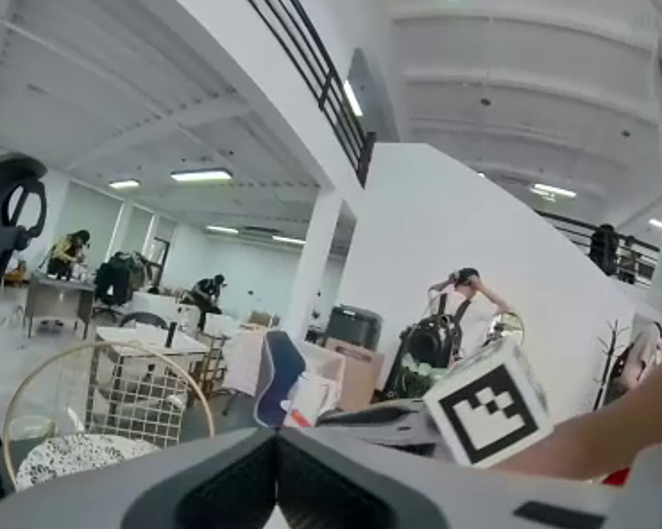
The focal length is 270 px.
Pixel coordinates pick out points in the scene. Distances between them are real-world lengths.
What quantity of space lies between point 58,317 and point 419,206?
16.959ft

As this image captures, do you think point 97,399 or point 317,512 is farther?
point 97,399

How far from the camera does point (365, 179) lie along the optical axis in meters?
4.299

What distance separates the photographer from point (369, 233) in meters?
4.024

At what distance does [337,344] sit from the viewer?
2.815 metres

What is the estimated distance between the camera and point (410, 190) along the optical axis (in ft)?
13.123

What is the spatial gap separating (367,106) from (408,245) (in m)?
3.936

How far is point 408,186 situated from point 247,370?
343.6 centimetres

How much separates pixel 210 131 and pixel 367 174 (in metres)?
2.414

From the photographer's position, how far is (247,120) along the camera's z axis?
2.633 metres

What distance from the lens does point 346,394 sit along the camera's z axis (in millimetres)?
2619

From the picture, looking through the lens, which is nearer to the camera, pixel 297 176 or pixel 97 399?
pixel 97 399

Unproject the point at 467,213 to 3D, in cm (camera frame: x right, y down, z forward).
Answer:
(189.8, -72.1, 369.8)

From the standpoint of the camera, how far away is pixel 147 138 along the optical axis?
277.1 cm

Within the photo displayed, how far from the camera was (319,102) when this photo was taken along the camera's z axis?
9.389ft

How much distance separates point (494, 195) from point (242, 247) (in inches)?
208.78

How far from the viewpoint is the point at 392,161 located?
418.7 centimetres

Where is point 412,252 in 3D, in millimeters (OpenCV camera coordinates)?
(1123, -168, 3783)

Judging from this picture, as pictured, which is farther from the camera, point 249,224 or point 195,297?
point 249,224

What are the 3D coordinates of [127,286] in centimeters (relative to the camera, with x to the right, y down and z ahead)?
(-348.7, 31.8, 385.4)

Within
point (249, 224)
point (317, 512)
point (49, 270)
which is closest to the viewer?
point (317, 512)

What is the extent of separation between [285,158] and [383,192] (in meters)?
1.578

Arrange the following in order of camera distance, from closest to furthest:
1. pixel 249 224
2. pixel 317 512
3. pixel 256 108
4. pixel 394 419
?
pixel 317 512
pixel 394 419
pixel 256 108
pixel 249 224
